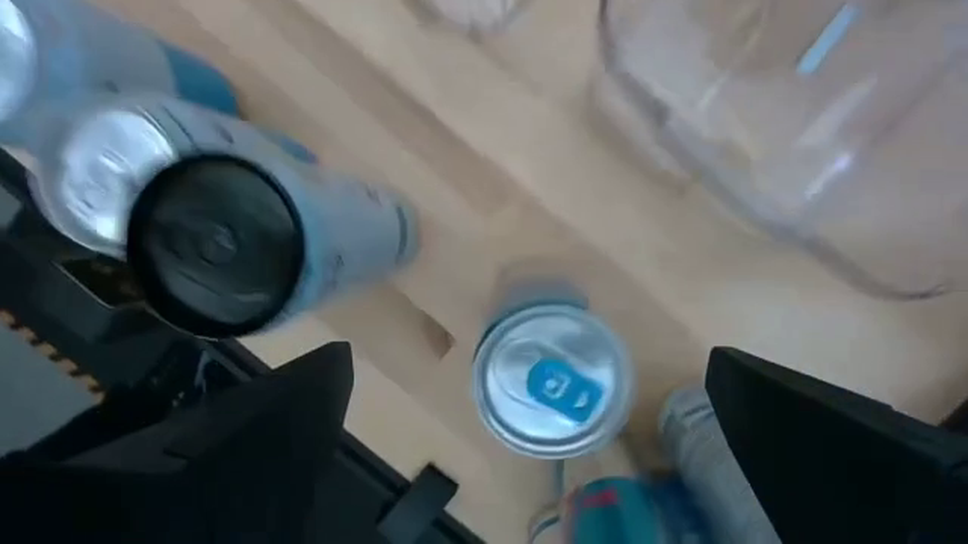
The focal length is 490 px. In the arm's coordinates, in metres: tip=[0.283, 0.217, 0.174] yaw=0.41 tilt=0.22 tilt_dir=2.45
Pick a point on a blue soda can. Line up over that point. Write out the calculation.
Blue soda can: pixel (76, 52)
Going straight down, the gripper lands at: (534, 305)
Gap right in the picture ≈ -0.169 m
Gap up in the picture ≈ 0.089 m
Picture right, in the arm's axes = (cos(yaw), sin(yaw)) = (cos(0.41), sin(0.41)) = (0.917, 0.399)
Picture up, in the arm's axes = (-sin(yaw), cos(yaw)) = (-0.399, 0.917)
Move = gap right · picture right + gap up · picture up = -0.169 · (0.917, 0.399) + 0.089 · (-0.399, 0.917) = (-0.190, 0.014) m
Goal = tip + move = (0.283, 0.217) + (-0.190, 0.014) = (0.093, 0.231) m
Length of the move = √((-0.190)² + 0.014²) = 0.191 m
Lined up already (within 0.02 m)? 0.191 ≥ 0.02, so no
